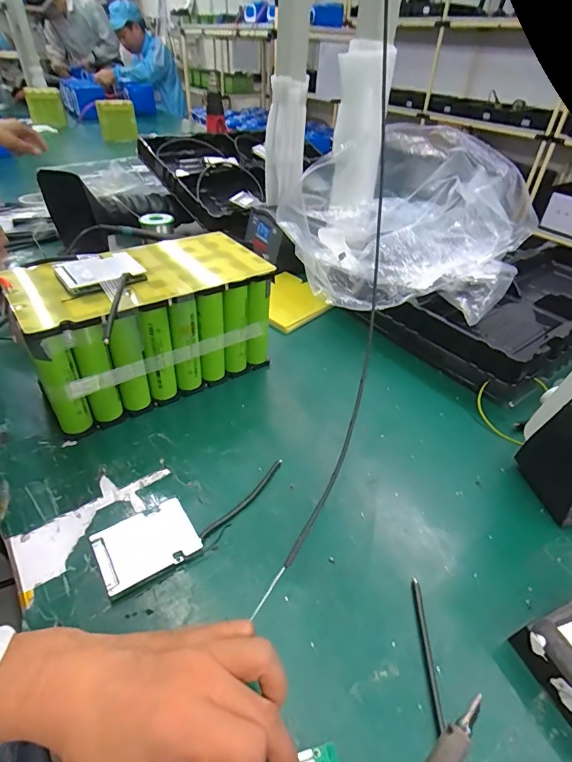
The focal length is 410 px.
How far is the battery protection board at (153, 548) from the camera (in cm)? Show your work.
Edges: (99, 569), (191, 523)
Real span ≈ 9.2 cm
Span in the image = √((191 − 99)² + (569 − 523)²) = 103 px
Depth = focal length × real span ÷ span in the image = 410 × 9.2 ÷ 103 = 36.6 cm
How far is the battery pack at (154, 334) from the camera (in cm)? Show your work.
Edges: (8, 320), (275, 272)
Real span ≈ 33.8 cm
Span in the image = √((275 − 8)² + (320 − 272)²) = 271 px
Depth = focal length × real span ÷ span in the image = 410 × 33.8 ÷ 271 = 51.1 cm
